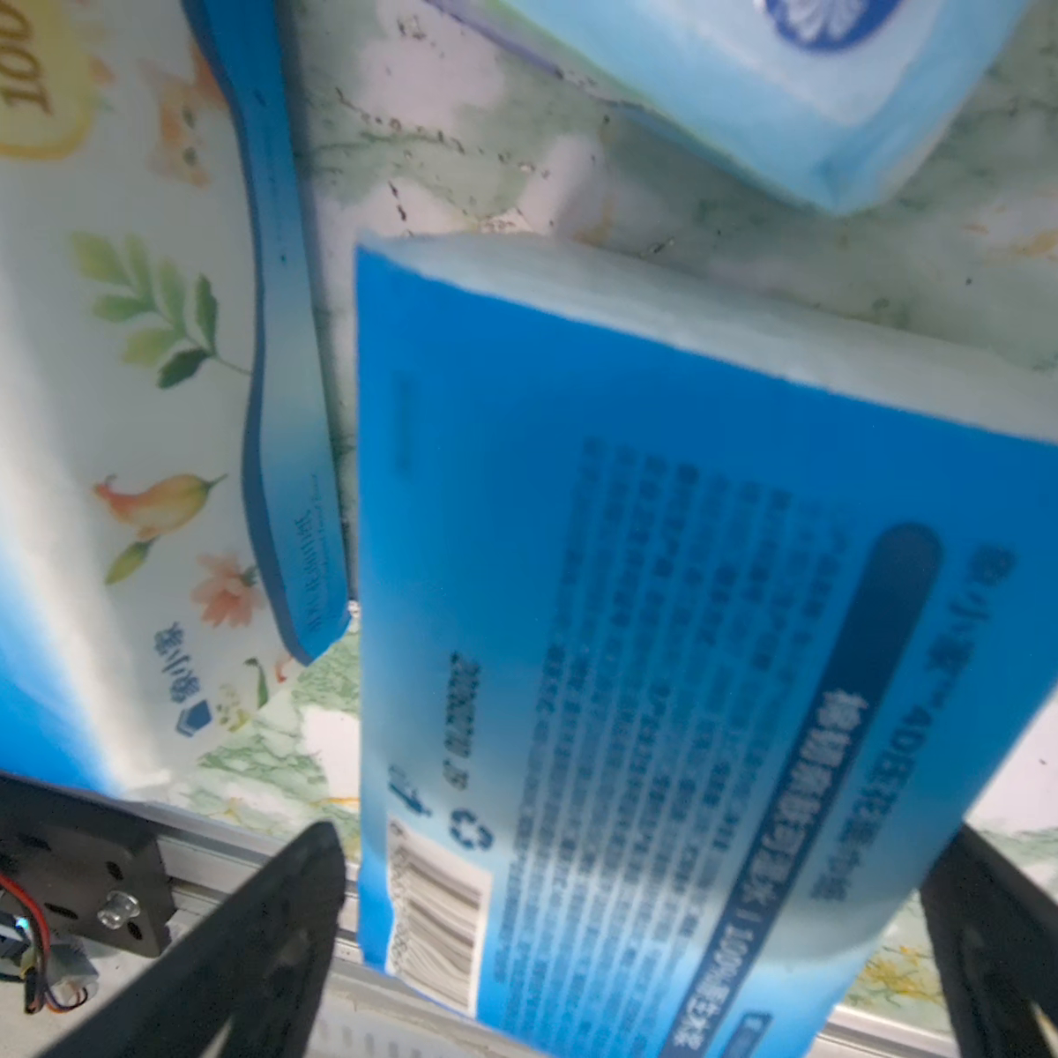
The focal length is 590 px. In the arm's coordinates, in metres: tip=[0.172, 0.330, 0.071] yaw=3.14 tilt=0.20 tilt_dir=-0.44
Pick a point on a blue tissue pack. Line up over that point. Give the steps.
Blue tissue pack: at (699, 594)
Going straight down, the gripper lands at: (620, 855)
Error right in the picture ≈ 0.010 m
Error up in the picture ≈ 0.052 m
Picture right, in the arm's axes = (cos(yaw), sin(yaw)) = (cos(3.14), sin(3.14)) = (-1.000, 0.002)
Picture up, in the arm's axes = (-sin(yaw), cos(yaw)) = (-0.002, -1.000)
Move = error right × picture right + error up × picture up = 0.010 × (-1.000, 0.002) + 0.052 × (-0.002, -1.000) = (-0.010, -0.052) m
New position = tip + move = (0.172, 0.330) + (-0.010, -0.052) = (0.162, 0.278) m
Distance to move = √((-0.010)² + (-0.052)²) = 0.053 m
Lined up to begin with (within 0.02 m)? 0.053 ≥ 0.02, so no
